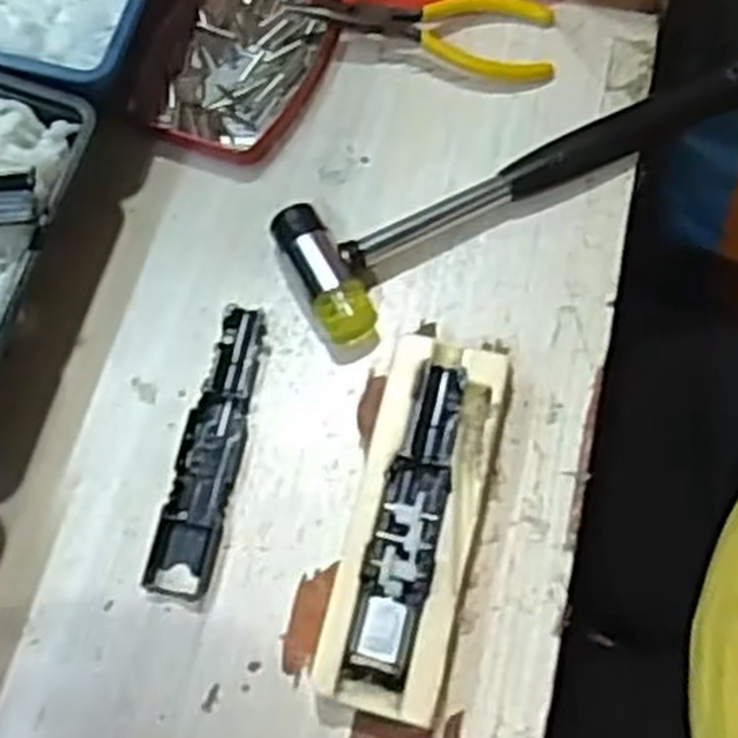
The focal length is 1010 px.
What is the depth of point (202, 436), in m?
0.400
